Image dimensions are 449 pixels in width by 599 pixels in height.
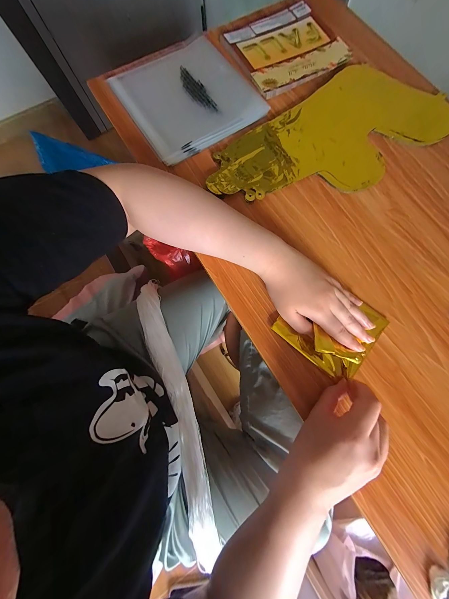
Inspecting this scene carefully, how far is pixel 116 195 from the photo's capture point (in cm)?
28.2

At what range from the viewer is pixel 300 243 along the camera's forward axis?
0.332 metres

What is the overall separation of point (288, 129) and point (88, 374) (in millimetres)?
471

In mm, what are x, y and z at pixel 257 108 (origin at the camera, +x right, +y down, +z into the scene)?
(55, -319, 344)

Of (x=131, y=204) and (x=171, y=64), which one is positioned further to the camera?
(x=171, y=64)

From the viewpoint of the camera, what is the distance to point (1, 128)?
1202mm

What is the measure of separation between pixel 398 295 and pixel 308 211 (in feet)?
0.597

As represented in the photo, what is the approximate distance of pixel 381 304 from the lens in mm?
306

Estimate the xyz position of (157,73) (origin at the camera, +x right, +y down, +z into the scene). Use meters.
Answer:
(-0.120, -0.409, 0.378)

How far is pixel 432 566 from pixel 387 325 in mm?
264

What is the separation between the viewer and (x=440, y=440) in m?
0.277

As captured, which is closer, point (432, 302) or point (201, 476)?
point (432, 302)

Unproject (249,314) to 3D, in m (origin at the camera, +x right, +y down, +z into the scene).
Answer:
(0.036, 0.019, 0.311)

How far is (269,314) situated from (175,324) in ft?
0.902

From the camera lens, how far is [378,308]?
0.306 m

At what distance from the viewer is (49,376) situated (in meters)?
0.236

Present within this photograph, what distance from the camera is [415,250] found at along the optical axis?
31.8 centimetres

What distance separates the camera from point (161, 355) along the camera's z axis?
1.557 ft

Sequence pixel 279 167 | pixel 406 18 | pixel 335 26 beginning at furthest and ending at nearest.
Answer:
pixel 406 18
pixel 335 26
pixel 279 167

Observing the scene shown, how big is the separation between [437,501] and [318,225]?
374 millimetres

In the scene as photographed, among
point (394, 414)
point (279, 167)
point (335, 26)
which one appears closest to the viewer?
point (394, 414)

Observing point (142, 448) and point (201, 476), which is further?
point (201, 476)

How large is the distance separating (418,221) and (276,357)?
0.311 m
